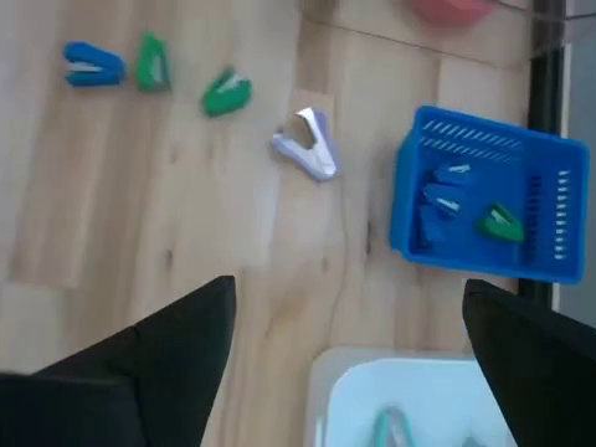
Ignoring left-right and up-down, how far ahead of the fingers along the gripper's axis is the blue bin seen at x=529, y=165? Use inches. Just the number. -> 10
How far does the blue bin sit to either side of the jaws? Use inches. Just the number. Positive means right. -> 7
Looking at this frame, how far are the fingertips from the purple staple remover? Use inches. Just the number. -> 9
